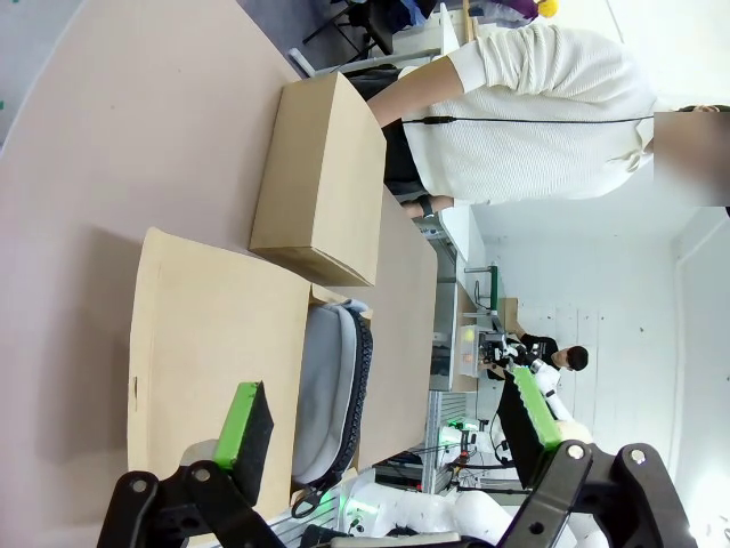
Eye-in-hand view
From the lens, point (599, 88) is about 639 millimeters away.
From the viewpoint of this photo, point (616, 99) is 640 millimeters away.
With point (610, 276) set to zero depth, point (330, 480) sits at -2718 millimeters.
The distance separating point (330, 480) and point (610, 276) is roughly 3476 millimeters.
